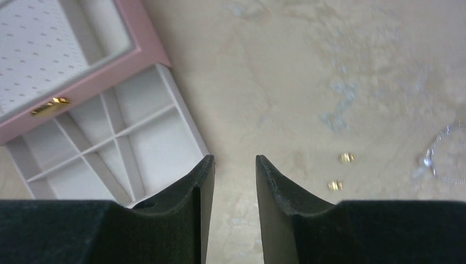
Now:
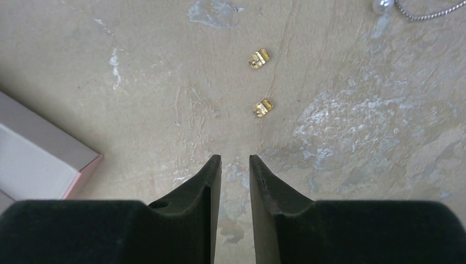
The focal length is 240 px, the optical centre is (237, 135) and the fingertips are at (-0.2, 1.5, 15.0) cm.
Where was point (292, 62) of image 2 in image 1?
[363, 168]
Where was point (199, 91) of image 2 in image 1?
[301, 158]
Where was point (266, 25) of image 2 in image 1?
[357, 142]
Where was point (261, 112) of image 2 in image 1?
[332, 187]
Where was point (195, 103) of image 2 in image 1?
[295, 164]
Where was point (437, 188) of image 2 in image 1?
out of view
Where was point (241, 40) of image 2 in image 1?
[340, 143]
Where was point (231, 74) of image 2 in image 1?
[325, 158]
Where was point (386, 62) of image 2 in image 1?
[415, 193]
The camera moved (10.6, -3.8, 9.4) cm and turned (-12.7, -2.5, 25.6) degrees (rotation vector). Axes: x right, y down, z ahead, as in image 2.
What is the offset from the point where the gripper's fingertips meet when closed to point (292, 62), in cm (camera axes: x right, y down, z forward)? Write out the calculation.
In image 1: (363, 168)
Lens distortion: small
With the camera's turn undone = (363, 168) rotated by (12.7, 2.5, -25.6) degrees = (369, 54)
Shift in x = 369 - 292 = 77 px
Pixels from centre = 369 - 237 = 132 px
Depth = (focal length × move right - pixels from centre × move ahead) / shift = (240 × 10.6 - 132 × 9.4) / 77 = (2544 - 1240.8) / 77 = 1303.2 / 77 = 16.9 cm
Right of the camera = (x - centre x) × depth / focal length = (292 - 237) × 16.9 / 240 = 3.9 cm
Down from the camera = (y - centre y) × depth / focal length = (62 - 135) × 16.9 / 240 = -5.1 cm
Offset = (right, down, depth) - fingertips = (3.9, -5.1, 16.9) - (-0.2, 1.5, 15.0) = (4.1, -6.6, 1.9) cm
Between the fingers? no
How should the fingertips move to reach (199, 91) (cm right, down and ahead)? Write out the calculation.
In image 1: (301, 158)
Lens distortion: small
With the camera's turn undone = (301, 158) rotated by (12.7, 2.5, -25.6) degrees = (305, 73)
Shift in x = 305 - 199 = 106 px
Pixels from centre = 305 - 237 = 68 px
Depth = (focal length × move right - pixels from centre × move ahead) / shift = (240 × 10.6 - 68 × 9.4) / 106 = (2544 - 639.2) / 106 = 1904.8 / 106 = 18.0 cm
Right of the camera = (x - centre x) × depth / focal length = (199 - 237) × 18.0 / 240 = -2.9 cm
Down from the camera = (y - centre y) × depth / focal length = (91 - 135) × 18.0 / 240 = -3.3 cm
Offset = (right, down, depth) - fingertips = (-2.9, -3.3, 18.0) - (-0.2, 1.5, 15.0) = (-2.7, -4.8, 3.0) cm
Between the fingers? no
